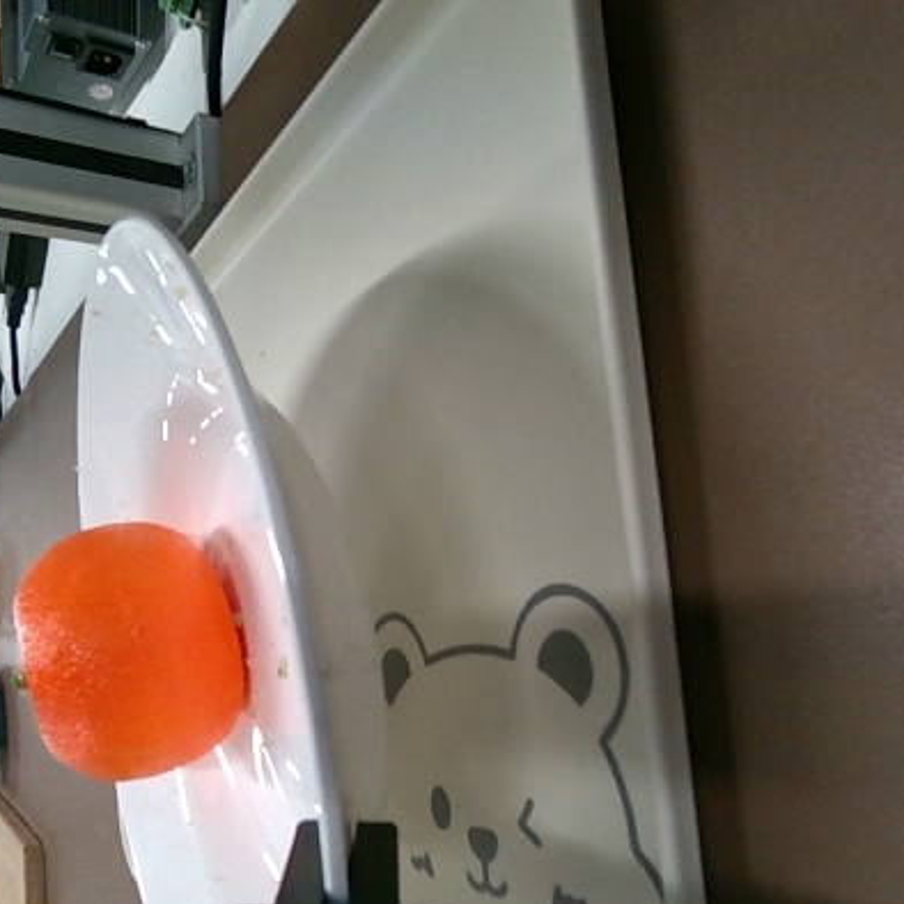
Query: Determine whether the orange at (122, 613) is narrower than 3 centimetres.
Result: no
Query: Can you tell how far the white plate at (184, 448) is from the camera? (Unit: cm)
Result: It's 24.8 centimetres away.
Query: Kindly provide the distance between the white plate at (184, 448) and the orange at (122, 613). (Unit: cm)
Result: About 5.0 centimetres apart.
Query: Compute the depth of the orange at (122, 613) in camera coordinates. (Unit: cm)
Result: That's 22.8 centimetres.
